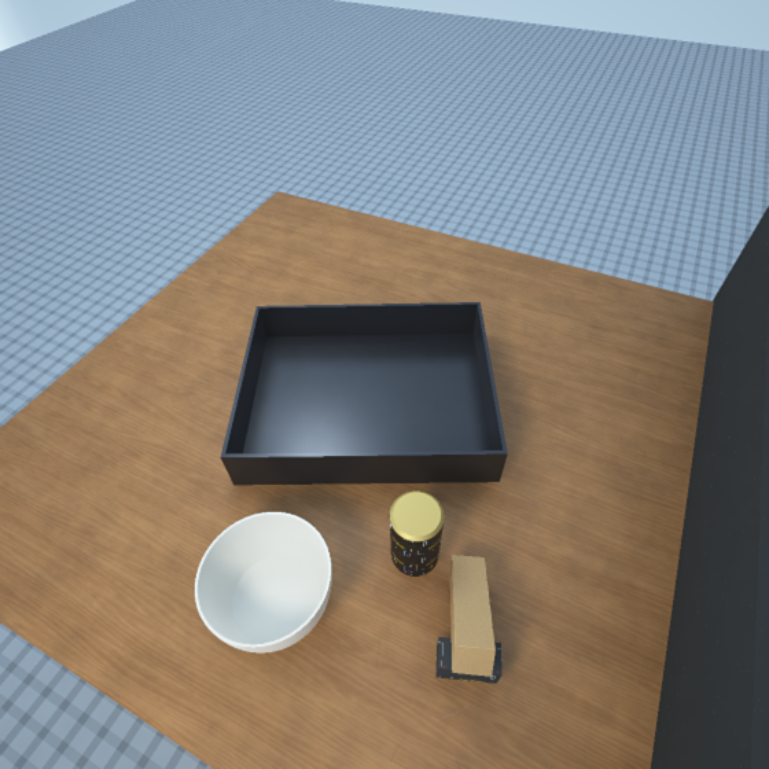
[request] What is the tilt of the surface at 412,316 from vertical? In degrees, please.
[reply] 0
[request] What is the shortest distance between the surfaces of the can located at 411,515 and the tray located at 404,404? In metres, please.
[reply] 0.078
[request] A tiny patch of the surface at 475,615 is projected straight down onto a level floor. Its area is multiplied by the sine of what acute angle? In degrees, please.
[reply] 62
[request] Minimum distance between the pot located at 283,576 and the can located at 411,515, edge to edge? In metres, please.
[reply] 0.080
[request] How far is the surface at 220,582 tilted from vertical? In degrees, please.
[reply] 18
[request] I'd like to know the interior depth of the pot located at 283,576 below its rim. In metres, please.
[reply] 0.083
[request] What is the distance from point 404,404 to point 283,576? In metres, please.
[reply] 0.337
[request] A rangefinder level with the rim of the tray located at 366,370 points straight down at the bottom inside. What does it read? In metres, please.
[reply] 0.073
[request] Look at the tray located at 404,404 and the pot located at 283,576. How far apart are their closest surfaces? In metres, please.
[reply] 0.091
